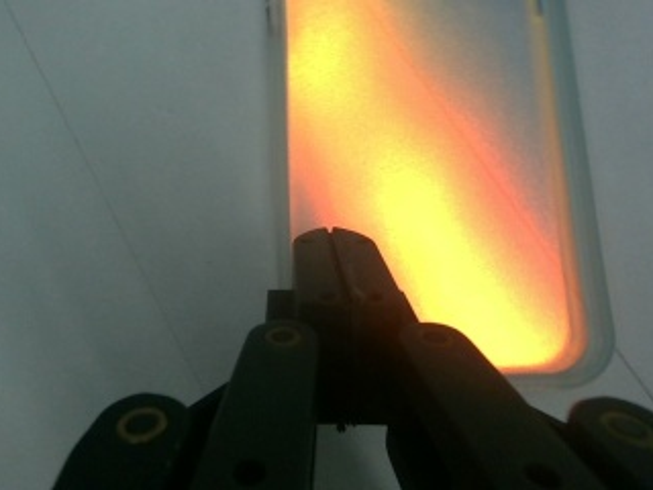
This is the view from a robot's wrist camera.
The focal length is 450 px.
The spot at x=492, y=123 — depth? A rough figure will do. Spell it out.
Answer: twelve centimetres
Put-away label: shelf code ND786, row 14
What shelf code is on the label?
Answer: The shelf code on the label is ND786.
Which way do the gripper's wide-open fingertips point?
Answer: The fingertips aren't wide open; they are closed together and point toward the top of the picture.
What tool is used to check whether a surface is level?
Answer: A spirit level
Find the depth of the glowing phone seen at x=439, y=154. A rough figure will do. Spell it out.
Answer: twelve centimetres
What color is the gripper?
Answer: Black
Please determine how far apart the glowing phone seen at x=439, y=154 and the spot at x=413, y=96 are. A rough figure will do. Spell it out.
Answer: two centimetres
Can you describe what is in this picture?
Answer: A dark gripper is in front of a flat, rounded-corner object like a phone, which has a bright yellow and orange glow, on a pale surface.
